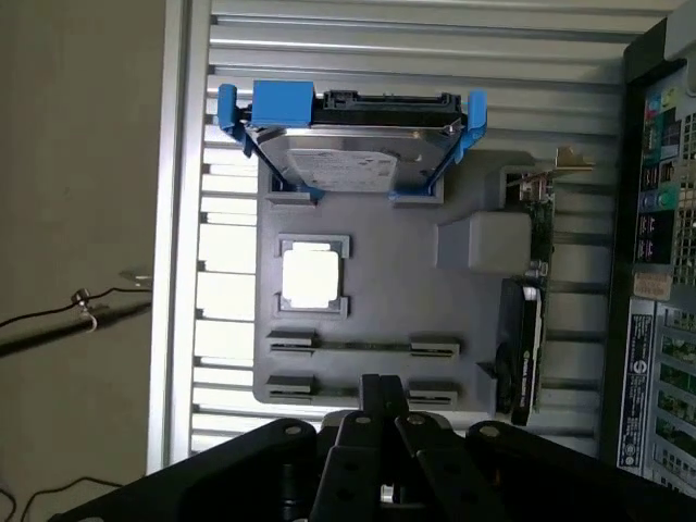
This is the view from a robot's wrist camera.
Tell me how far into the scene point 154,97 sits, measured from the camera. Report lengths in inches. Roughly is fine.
The camera is 46 in from point 154,97.

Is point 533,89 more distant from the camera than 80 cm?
No

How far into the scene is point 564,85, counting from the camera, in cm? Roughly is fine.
Point 564,85 sits about 34 cm away.

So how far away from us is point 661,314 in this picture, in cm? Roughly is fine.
Approximately 32 cm.

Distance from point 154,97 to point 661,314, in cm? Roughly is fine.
Just about 125 cm.

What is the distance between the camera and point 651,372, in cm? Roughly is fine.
Close to 32 cm.

